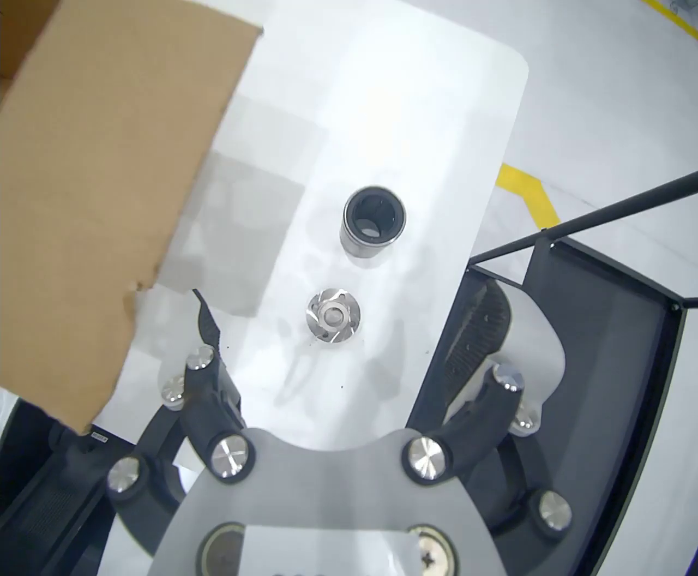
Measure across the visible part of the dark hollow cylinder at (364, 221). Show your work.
True size: about 5.0 cm
Endpoints: (342, 218), (403, 227)
Size in the image = sqrt((403 - 342)^2 + (227 - 218)^2) = 62 px
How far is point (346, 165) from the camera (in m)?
0.283
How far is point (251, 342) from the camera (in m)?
0.272
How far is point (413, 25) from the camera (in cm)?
29.3
